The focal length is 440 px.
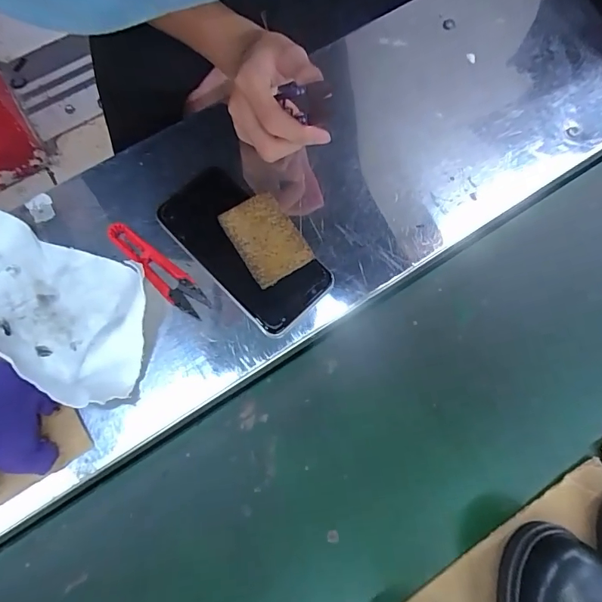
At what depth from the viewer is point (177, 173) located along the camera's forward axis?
0.382 metres

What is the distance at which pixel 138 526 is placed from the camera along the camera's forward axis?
334 millimetres

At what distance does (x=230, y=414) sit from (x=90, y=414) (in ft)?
0.338

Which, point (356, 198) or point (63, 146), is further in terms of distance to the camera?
point (63, 146)

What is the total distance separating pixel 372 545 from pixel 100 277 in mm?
295

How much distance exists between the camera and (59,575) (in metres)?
0.322

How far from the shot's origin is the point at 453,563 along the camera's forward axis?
331 millimetres

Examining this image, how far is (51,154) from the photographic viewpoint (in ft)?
3.967

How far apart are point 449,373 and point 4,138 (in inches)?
46.15

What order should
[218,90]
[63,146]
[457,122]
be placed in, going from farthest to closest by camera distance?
1. [63,146]
2. [218,90]
3. [457,122]

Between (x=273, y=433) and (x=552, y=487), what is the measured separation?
22.1 cm

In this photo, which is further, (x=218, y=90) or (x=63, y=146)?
(x=63, y=146)

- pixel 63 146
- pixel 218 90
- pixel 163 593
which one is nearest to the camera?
pixel 163 593

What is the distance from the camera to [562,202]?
1.346 feet

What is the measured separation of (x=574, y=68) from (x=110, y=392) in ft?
1.602

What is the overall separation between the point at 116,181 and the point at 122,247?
0.219ft

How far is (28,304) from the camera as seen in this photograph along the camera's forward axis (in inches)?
13.10

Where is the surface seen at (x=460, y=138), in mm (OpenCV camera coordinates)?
(142, -146, 395)

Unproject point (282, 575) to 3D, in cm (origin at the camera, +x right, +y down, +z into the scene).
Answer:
(-1.4, 20.2, 32.6)

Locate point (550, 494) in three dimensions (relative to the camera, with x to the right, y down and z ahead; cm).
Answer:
(19.3, 14.9, 34.1)

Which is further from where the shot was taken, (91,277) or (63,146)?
(63,146)

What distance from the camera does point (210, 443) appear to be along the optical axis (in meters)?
0.349

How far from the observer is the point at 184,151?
39.1 centimetres
